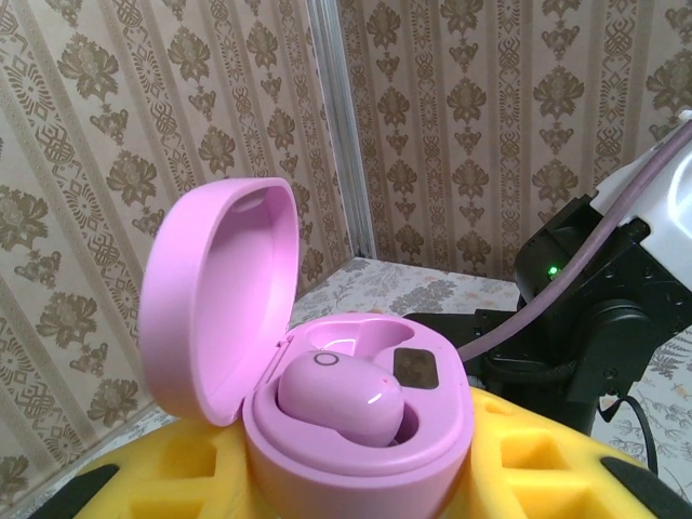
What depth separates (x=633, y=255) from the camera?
0.191 m

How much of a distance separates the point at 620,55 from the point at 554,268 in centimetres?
49.2

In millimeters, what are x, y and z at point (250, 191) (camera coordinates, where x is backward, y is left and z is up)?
(-72, 17, 12)

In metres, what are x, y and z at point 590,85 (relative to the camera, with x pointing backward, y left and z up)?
(-0.582, -0.337, 0.243)

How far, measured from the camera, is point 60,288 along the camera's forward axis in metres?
0.507

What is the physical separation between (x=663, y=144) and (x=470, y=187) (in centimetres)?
56.3

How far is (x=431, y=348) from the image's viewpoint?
8.9 centimetres

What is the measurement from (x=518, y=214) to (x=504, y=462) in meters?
0.717

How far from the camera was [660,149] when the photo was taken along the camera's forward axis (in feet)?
0.658

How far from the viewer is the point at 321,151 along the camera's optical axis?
839 mm

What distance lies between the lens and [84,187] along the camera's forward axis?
1.691 feet

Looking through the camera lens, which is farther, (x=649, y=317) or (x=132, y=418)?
(x=132, y=418)

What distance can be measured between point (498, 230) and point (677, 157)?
0.579 m

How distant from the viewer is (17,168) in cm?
46.0

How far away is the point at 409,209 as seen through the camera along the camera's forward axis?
2.818 ft

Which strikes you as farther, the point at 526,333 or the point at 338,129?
the point at 338,129

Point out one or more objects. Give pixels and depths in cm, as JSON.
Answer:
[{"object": "open pink charging case", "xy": [357, 481], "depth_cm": 5.5}]
